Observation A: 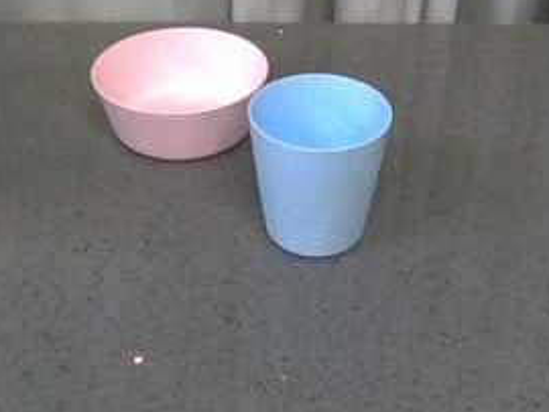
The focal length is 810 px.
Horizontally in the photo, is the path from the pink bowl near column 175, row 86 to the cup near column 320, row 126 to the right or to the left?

right

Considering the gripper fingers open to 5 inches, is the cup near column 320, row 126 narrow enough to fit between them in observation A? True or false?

True

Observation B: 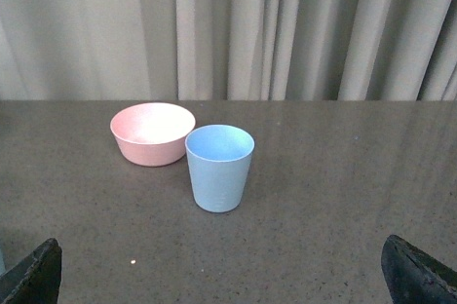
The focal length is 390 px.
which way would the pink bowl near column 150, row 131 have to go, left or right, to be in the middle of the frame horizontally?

right

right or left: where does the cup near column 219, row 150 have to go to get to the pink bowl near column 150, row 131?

left

